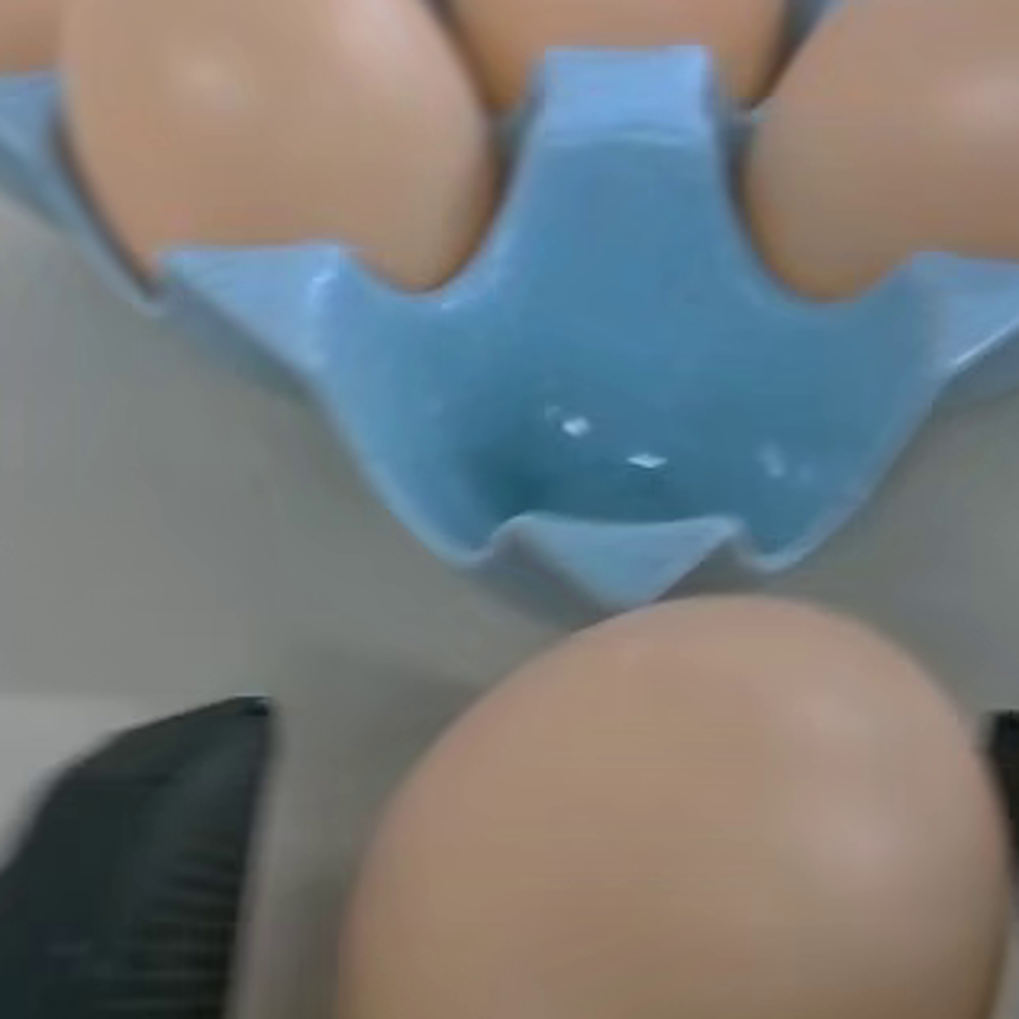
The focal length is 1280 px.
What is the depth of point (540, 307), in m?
0.131
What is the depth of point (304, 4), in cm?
11.7
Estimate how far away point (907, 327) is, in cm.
12.0
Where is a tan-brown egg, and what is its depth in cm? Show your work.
Location: (269, 91)
Edges: (67, 70), (479, 100)
Size in the image = √((479 - 67)² + (100 - 70)²) = 413 px
Actual size ≈ 4.0 cm
Distance = focal length · actual size / size in the image = 1280 · 4.0 / 413 = 12.4 cm
